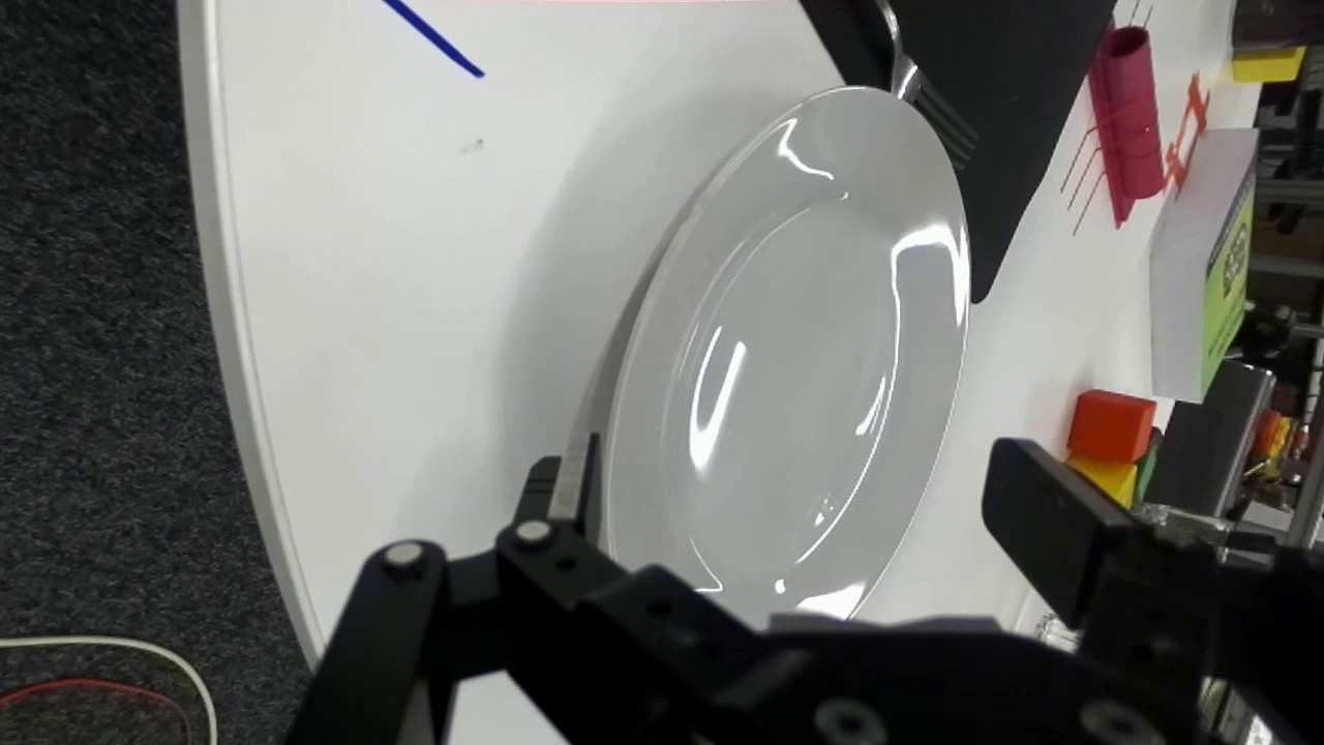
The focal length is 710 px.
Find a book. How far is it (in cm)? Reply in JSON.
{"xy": [1195, 270], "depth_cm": 67.9}
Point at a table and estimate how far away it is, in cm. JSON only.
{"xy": [371, 309], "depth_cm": 17.1}
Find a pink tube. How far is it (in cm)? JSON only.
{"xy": [1132, 113], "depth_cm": 48.4}
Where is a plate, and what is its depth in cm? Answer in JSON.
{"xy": [798, 361], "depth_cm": 29.0}
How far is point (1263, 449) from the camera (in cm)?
214.4
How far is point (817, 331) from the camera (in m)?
0.295
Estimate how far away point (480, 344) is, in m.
0.193
